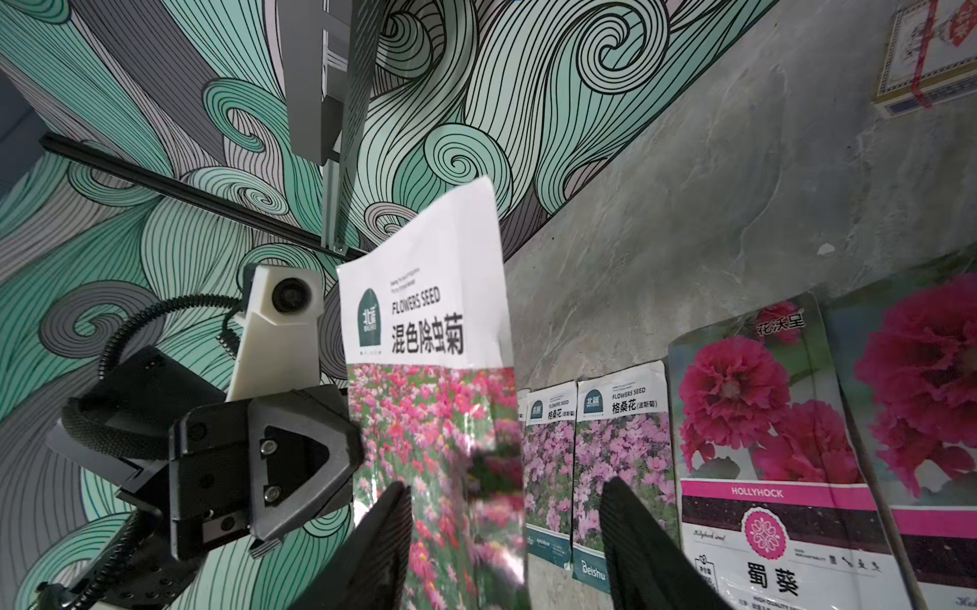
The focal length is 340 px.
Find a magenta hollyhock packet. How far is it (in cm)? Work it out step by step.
Position in the image: (785, 541)
Endpoints: (679, 506), (854, 451)
Span in the image = sqrt((854 - 679)^2 + (506 - 451)^2) = 183 px
Real span ≈ 10.7 cm
Distance from the camera = focal length * real span / span in the image = 340 * 10.7 / 183 = 19.9 cm
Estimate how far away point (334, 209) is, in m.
0.72
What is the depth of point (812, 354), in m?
0.21
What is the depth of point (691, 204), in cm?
33.4
